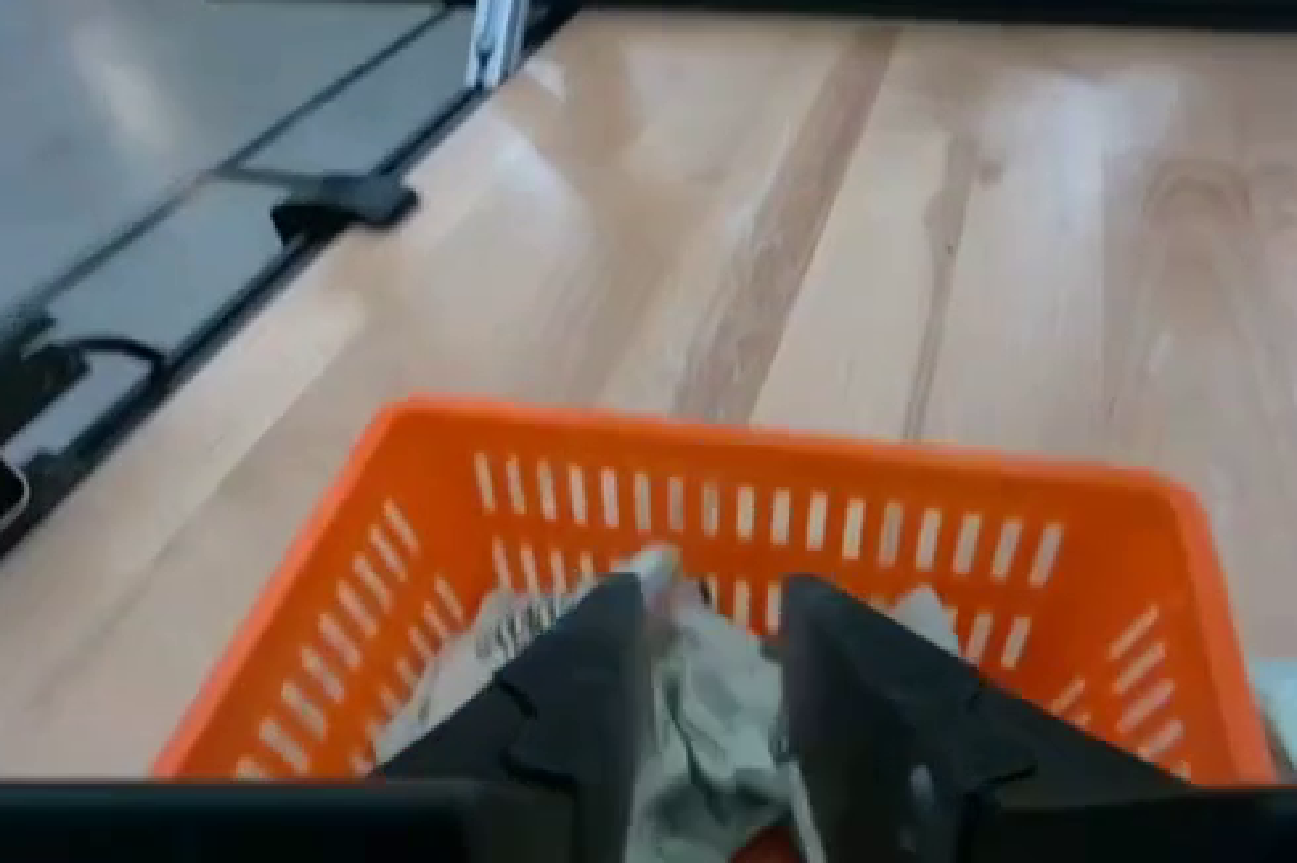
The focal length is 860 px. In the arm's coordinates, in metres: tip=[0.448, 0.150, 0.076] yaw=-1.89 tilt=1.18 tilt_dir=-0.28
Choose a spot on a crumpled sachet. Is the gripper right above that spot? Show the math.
Crumpled sachet: pixel (697, 708)
Where the gripper would land: (721, 837)
Gap right in the image ≈ -0.002 m
Gap up in the image ≈ 0.023 m
Image right, in the arm's axes = (cos(yaw), sin(yaw)) = (cos(-1.89), sin(-1.89)) = (-0.314, -0.949)
Image up, in the arm's axes = (-sin(yaw), cos(yaw)) = (0.949, -0.314)
Move = gap right * image right + gap up * image up = -0.002 * (-0.314, -0.949) + 0.023 * (0.949, -0.314) = (0.022, -0.005) m
Goal = tip + move = (0.448, 0.150) + (0.022, -0.005) = (0.470, 0.145) m
Distance to move = sqrt(0.022^2 + (-0.005)^2) = 0.023 m
Lined up (within 0.02 m)? 0.023 >= 0.02, so no
